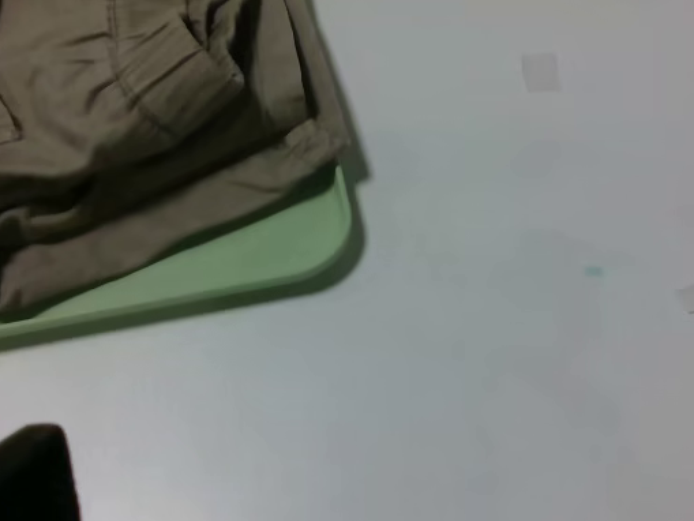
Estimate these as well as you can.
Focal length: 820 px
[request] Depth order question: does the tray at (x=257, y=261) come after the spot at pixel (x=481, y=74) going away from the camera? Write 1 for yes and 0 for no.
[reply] 0
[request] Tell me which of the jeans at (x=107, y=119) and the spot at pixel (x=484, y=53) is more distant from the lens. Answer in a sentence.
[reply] As for the jeans at (x=107, y=119) and the spot at pixel (x=484, y=53), the farther away is the spot at pixel (x=484, y=53).
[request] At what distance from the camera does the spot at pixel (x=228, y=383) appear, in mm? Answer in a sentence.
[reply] Along the camera's viewing axis, the spot at pixel (x=228, y=383) is 384 mm out.
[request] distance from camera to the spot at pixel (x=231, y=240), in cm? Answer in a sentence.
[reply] Measured from the camera, the spot at pixel (x=231, y=240) is 42.2 cm away.
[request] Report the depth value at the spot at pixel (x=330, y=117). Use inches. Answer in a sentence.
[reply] In this image, the depth of the spot at pixel (x=330, y=117) is roughly 17.4 in.
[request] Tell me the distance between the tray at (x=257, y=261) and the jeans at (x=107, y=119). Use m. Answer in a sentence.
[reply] The distance separating the tray at (x=257, y=261) and the jeans at (x=107, y=119) is roughly 0.098 m.
